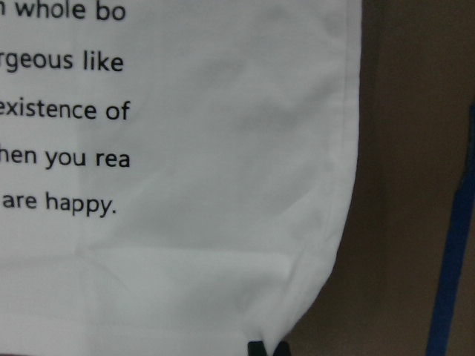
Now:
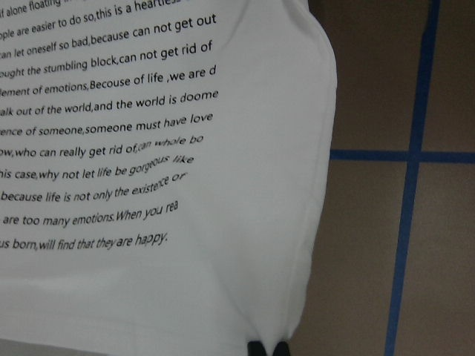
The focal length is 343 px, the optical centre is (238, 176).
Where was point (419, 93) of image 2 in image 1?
[441, 280]
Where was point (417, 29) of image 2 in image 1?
[444, 180]
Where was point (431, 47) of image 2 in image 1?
[463, 212]
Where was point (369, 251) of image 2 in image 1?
out of view
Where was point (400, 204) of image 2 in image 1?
out of view
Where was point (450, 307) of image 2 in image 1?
out of view
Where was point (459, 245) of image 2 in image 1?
out of view
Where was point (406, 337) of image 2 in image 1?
out of view
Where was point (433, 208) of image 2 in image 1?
out of view
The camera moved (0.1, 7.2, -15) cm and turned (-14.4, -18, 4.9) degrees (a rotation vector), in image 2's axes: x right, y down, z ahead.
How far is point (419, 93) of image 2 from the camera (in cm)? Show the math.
Match in image 1: (441, 280)
Lens distortion: small
With the camera's turn undone = (441, 280) rotated by (14.4, 18, -4.9) degrees = (619, 180)
Shift in x = 619 - 419 = 200 px
Pixels from centre = 619 - 238 = 381 px
Depth = (focal length * move right - pixels from centre * move ahead) / shift = (343 * 0.1 - 381 * (-15)) / 200 = (34.3 - (-5715)) / 200 = 5749.3 / 200 = 28.7 cm
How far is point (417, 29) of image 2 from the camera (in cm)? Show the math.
Match in image 1: (444, 180)
Lens distortion: small
With the camera's turn undone = (444, 180) rotated by (14.4, 18, -4.9) degrees = (643, 48)
Shift in x = 643 - 417 = 226 px
Pixels from centre = 643 - 238 = 405 px
Depth = (focal length * move right - pixels from centre * move ahead) / shift = (343 * 0.1 - 405 * (-15)) / 226 = (34.3 - (-6075)) / 226 = 6109.3 / 226 = 27.0 cm
